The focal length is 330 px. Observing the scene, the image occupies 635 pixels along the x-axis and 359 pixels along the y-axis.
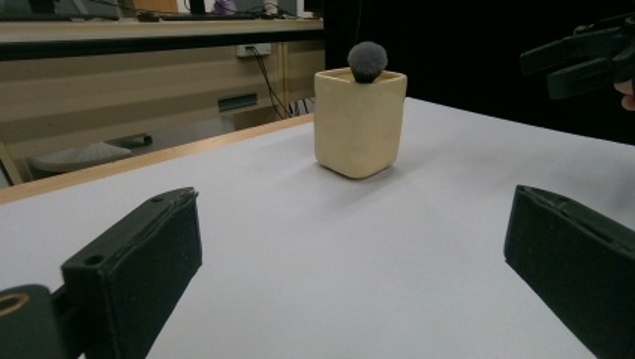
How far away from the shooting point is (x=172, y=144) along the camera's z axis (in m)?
2.032

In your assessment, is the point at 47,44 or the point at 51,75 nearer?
the point at 47,44

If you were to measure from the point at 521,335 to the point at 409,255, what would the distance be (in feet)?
0.292

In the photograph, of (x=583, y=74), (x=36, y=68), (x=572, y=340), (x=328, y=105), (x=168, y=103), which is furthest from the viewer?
(x=168, y=103)

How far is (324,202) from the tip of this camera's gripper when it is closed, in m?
0.217

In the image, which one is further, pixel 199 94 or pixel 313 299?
pixel 199 94

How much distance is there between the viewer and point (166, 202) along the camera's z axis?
8.1cm

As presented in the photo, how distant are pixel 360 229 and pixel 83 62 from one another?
4.209ft

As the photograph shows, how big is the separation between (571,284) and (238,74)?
1620 millimetres

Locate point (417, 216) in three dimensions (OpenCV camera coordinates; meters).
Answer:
(0.094, 0.035, 0.309)

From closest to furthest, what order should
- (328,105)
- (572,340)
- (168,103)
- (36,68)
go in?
(572,340), (328,105), (36,68), (168,103)

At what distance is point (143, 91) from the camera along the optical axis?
1301 mm

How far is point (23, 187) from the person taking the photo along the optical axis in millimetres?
393

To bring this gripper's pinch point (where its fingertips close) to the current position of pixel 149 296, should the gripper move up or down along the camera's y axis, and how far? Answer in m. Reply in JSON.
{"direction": "down", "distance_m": 0.018}

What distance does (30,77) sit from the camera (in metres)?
1.054

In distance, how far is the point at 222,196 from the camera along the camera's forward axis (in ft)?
1.119

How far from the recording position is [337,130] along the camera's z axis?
1.157 ft

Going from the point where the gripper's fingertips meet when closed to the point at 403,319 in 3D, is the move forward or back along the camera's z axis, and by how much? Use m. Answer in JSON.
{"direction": "forward", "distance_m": 0.092}

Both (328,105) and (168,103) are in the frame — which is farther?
(168,103)

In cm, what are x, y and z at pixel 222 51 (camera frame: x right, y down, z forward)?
(-42.8, -57.3, 144.8)

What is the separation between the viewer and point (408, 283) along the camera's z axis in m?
0.233

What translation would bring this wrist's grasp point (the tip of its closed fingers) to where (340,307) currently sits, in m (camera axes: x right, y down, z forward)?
(0.005, 0.077, 0.101)

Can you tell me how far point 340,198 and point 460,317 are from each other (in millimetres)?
163

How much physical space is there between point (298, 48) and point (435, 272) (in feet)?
5.267

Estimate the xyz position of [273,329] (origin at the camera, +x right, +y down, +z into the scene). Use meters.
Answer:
(-0.027, 0.092, 0.199)

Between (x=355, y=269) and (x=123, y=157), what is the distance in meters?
1.792

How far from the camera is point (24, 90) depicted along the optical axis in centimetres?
106.0
